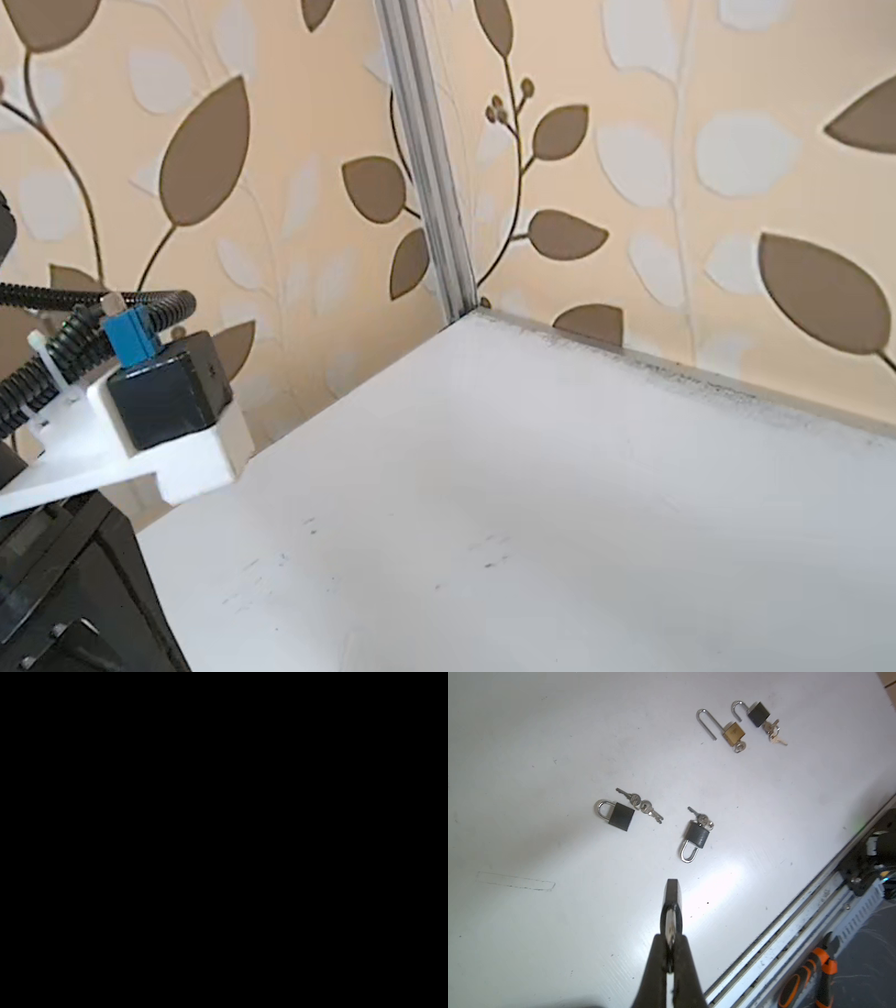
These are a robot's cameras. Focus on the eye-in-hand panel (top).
> How far does the spot at pixel [823, 633] lie from the point of view of this shot? Answer in metres. Digits only.
0.483
> The spot at pixel [884, 658] and the spot at pixel [823, 633]: distance? Answer in metres. Digits only.
0.031
> Measure the straight-line distance from the spot at pixel [438, 494] to the spot at pixel [659, 245]. Answer in metres. Digits only.
0.296
> For this photo, is the spot at pixel [62, 547] or the spot at pixel [884, 658] closer to the camera?
spot at pixel [62, 547]
> Find the depth of the spot at pixel [655, 59]. Answer in metres. Digits only.
0.678
> The spot at pixel [438, 494] is how far from the camera? Answer in metres. Digits only.
0.663
> In this picture, how far from the camera is the spot at pixel [617, 399]? Answer in metres. Digits only.
0.733
